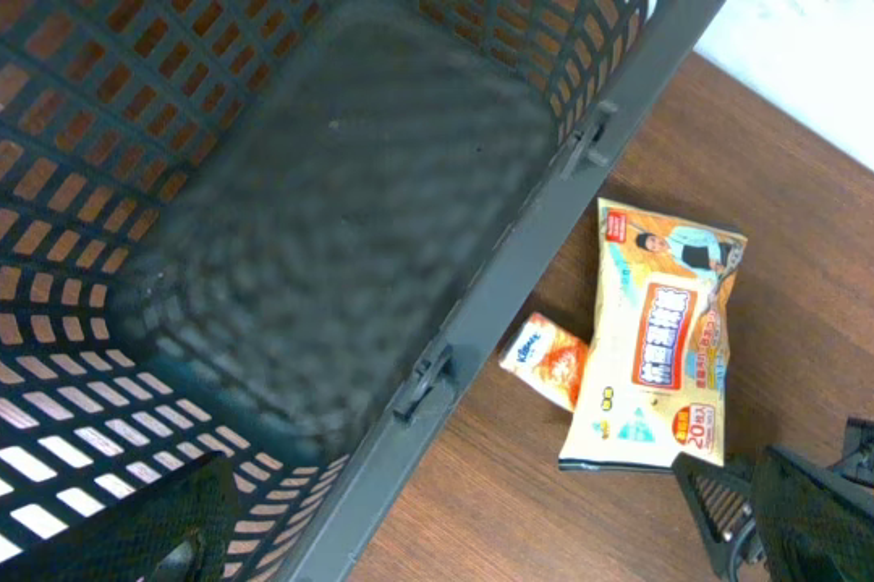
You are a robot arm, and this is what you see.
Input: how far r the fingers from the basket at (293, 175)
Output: ~40.0 cm
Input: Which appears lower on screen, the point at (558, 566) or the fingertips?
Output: the point at (558, 566)
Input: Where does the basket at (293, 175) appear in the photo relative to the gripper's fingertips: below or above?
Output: above
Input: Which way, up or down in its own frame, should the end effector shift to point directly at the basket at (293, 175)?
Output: down
